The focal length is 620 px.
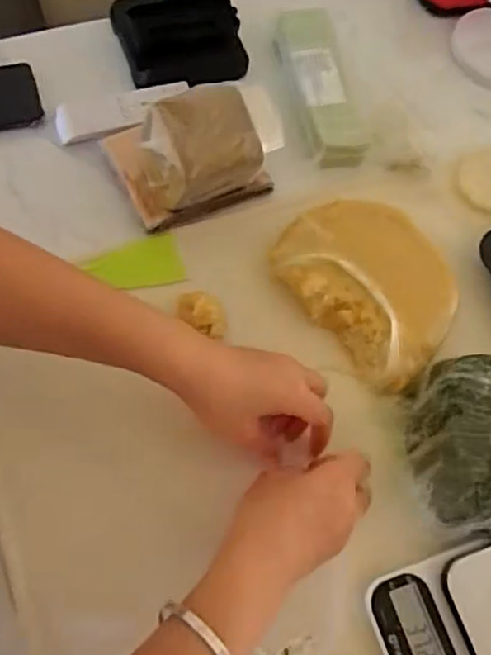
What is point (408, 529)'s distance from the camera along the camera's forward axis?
1.575ft

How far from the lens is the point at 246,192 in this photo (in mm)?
581

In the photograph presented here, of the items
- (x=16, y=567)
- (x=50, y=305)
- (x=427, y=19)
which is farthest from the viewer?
(x=427, y=19)

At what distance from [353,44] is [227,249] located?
0.31m

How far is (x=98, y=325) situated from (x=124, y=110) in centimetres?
29.3

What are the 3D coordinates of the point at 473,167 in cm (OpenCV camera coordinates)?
(22.5, -15.9, 62.7)

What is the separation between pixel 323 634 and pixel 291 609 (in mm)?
28

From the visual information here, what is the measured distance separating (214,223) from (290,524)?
11.27 inches

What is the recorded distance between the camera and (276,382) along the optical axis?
43.9 centimetres

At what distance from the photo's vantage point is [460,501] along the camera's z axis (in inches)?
18.21

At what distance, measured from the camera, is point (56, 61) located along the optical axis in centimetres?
61.2

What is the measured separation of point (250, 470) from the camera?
1.542 feet

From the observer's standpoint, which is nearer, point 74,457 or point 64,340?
point 64,340

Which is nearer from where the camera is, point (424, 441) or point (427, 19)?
point (424, 441)

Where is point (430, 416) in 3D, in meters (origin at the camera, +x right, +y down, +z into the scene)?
(0.142, 0.069, 0.491)

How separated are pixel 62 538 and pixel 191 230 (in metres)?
0.28

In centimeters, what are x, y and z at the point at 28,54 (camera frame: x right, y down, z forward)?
(-21.7, -27.3, 60.5)

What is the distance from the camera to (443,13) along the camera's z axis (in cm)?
73.5

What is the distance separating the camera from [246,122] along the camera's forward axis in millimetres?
501

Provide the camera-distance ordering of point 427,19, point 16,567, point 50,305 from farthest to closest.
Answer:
point 427,19 → point 16,567 → point 50,305

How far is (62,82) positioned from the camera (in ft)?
1.99

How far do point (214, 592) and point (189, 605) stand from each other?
17mm

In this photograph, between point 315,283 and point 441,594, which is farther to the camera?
point 315,283
